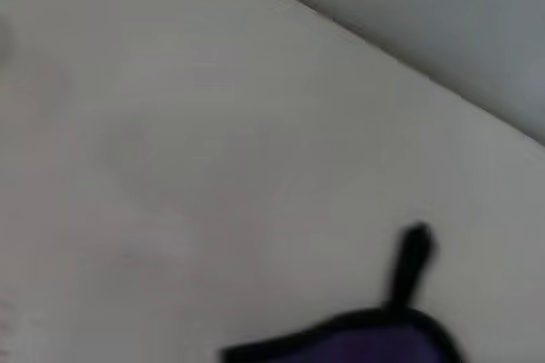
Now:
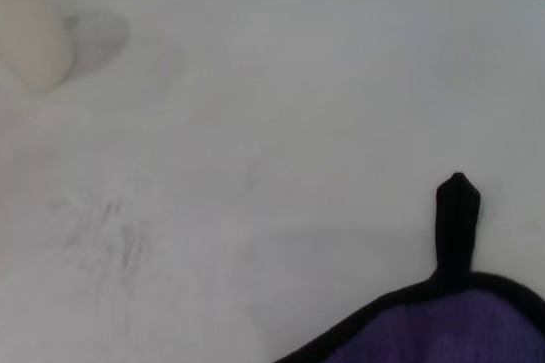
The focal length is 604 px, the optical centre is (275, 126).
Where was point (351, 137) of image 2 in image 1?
[240, 212]
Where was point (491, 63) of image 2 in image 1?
[379, 145]
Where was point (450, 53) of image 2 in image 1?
[343, 127]
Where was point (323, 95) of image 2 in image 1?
[218, 157]
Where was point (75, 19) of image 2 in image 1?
out of view
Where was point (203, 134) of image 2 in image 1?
[90, 188]
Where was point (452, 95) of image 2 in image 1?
[340, 176]
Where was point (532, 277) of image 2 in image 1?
out of view
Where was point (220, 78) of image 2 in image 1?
[113, 120]
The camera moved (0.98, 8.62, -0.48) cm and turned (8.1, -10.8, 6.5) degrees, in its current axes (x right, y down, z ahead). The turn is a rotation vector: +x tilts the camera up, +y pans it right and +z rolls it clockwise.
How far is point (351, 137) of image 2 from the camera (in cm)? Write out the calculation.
In image 1: (240, 212)
Lens distortion: small
Without the rotation = (240, 212) rotated by (-8.1, 10.8, -6.5) degrees = (370, 300)
Disparity in y = 300 - 137 = 163 px
Pixels from centre = 300 - 126 = 174 px
Depth = (focal length · move down - pixels from centre · move ahead) / disparity = (604 · 8.62 - 174 · (-0.48)) / 163 = (5206.48 - (-83.52)) / 163 = 5290 / 163 = 32.5 cm
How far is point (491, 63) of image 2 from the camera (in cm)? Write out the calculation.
In image 1: (379, 145)
Lens distortion: small
Without the rotation = (379, 145) rotated by (-8.1, 10.8, -6.5) degrees = (511, 215)
Disparity in y = 215 - 63 = 152 px
Pixels from centre = 215 - 126 = 89 px
Depth = (focal length · move down - pixels from centre · move ahead) / disparity = (604 · 8.62 - 89 · (-0.48)) / 152 = (5206.48 - (-42.72)) / 152 = 5249.2 / 152 = 34.5 cm
